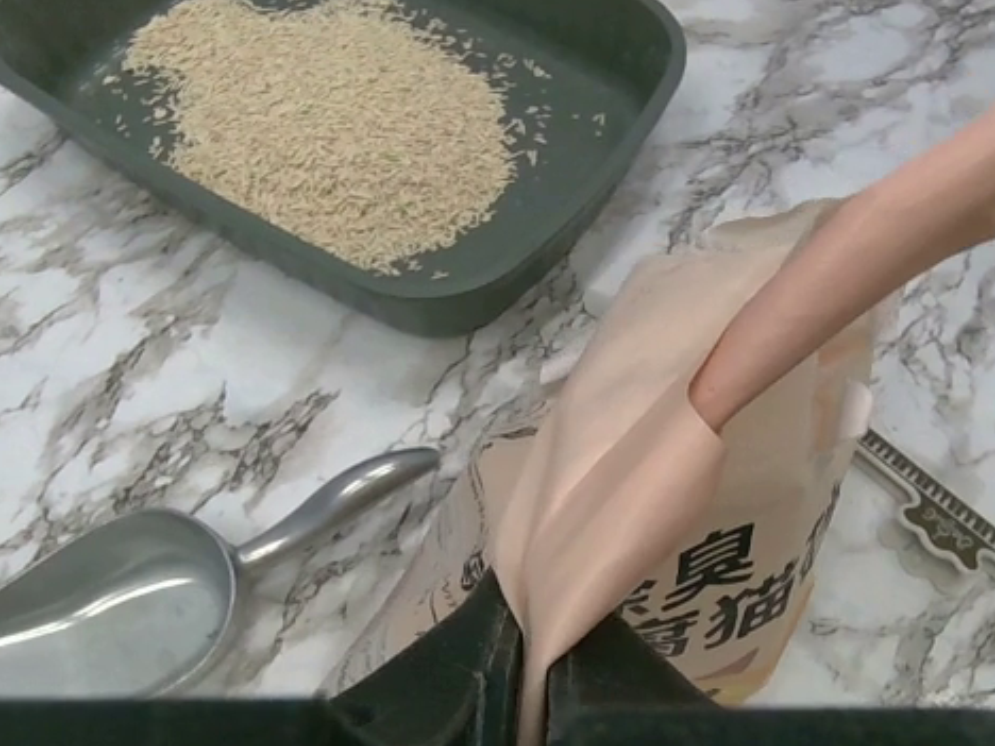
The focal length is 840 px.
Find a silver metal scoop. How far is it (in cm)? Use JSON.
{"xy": [124, 615], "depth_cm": 36.5}
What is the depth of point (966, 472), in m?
0.419
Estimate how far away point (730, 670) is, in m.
0.227
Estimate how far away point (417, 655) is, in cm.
9.4
